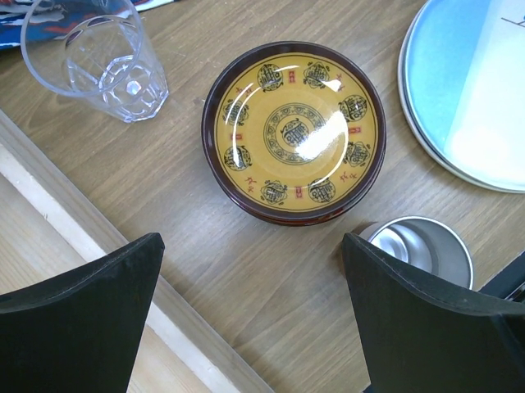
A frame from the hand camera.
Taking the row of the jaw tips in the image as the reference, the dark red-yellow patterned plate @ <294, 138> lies above it.
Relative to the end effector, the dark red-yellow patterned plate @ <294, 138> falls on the right.
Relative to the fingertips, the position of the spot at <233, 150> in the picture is higher.
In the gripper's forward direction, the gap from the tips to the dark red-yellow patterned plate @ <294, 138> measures 5.4 in.
